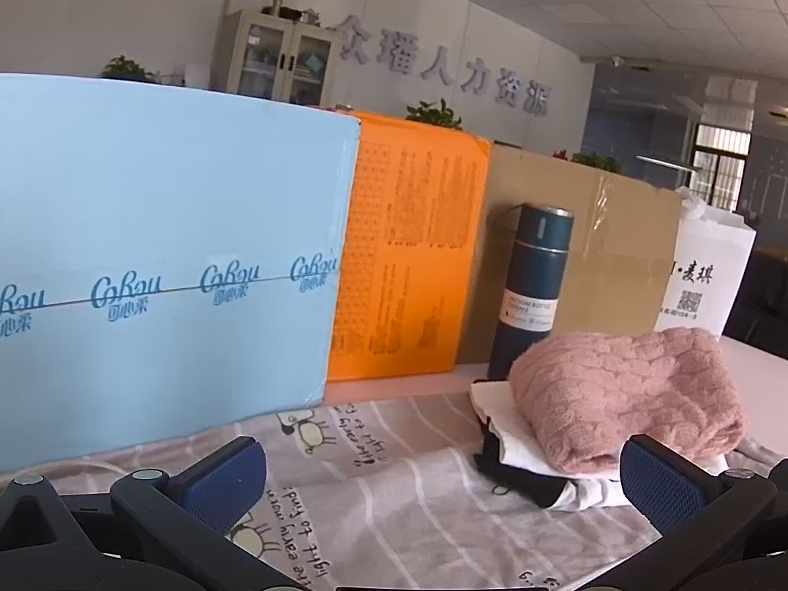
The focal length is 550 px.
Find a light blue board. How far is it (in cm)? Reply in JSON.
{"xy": [4, 192], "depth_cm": 23.1}
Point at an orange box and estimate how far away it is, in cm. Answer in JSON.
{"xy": [419, 182], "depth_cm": 57.1}
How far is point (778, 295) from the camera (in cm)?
173.9
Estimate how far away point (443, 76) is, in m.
4.810
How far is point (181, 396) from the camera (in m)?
0.377
